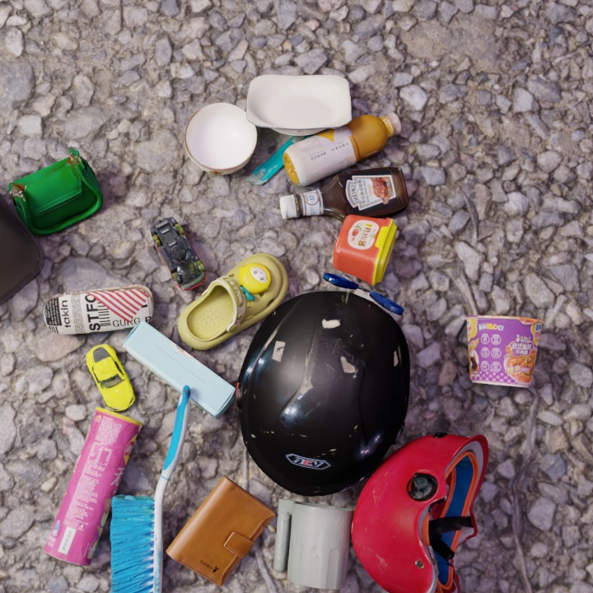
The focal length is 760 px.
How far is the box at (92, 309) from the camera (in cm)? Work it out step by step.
Edges: (44, 316), (153, 303)
Real span parallel to the image plane ~ 16.8 cm
Apparent span = sqrt((153 - 44)**2 + (316 - 303)**2) = 110 px
Distance from the camera = focal length * real span / apparent span = 760 * 16.8 / 110 = 116.1 cm
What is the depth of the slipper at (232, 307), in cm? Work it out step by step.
Edges: (181, 340), (284, 267)
Real span parallel to the image plane ~ 18.8 cm
Apparent span = sqrt((284 - 181)**2 + (340 - 267)**2) = 126 px
Distance from the camera = focal length * real span / apparent span = 760 * 18.8 / 126 = 113.4 cm
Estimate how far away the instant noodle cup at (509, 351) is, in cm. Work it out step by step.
Edges: (467, 346), (539, 346)
Real span parallel to the image plane ~ 10.4 cm
Apparent span = 539 - 467 = 72 px
Distance from the camera = focal length * real span / apparent span = 760 * 10.4 / 72 = 109.8 cm
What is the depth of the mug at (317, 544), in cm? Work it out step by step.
Edges: (315, 504), (307, 587)
Real span parallel to the image plane ~ 11.5 cm
Apparent span = sqrt((315 - 307)**2 + (587 - 504)**2) = 83 px
Distance from the camera = focal length * real span / apparent span = 760 * 11.5 / 83 = 105.3 cm
